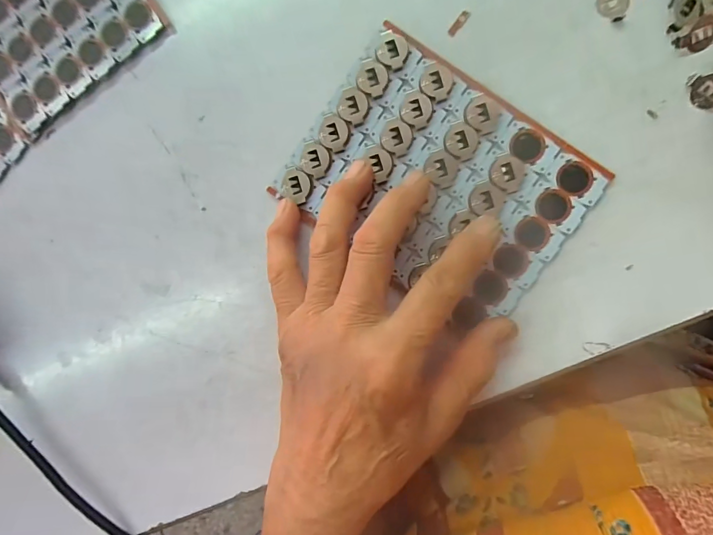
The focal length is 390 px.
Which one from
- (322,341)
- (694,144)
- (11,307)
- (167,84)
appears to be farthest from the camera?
(11,307)

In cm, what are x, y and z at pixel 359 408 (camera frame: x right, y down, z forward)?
(0.1, 6.1, 17.0)

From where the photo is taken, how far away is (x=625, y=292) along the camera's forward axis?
0.21 meters

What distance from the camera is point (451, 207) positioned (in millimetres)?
219

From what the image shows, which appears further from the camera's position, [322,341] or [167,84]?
[167,84]

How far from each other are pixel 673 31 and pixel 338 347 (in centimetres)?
23.5

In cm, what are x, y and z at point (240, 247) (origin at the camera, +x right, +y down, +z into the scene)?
(-6.9, -1.2, 23.5)

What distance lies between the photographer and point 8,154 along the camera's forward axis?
0.25m

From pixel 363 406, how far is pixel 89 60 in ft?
0.86

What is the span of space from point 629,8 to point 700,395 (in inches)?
9.15

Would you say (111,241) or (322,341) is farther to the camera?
(111,241)

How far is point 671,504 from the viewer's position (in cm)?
18.4

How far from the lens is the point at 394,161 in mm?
221

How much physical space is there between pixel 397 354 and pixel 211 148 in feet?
0.55

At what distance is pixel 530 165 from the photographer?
21.3 centimetres

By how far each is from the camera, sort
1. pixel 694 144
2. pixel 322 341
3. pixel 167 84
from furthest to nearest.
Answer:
1. pixel 167 84
2. pixel 694 144
3. pixel 322 341

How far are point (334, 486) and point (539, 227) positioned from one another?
0.549 ft

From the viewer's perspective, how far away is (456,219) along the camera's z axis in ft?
0.70

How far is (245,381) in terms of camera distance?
9.19 inches

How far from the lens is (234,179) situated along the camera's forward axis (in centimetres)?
23.3

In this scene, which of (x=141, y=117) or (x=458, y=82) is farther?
(x=141, y=117)

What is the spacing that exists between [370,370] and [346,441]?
0.04 metres

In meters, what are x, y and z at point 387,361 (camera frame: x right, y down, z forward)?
(0.013, 0.039, 0.164)
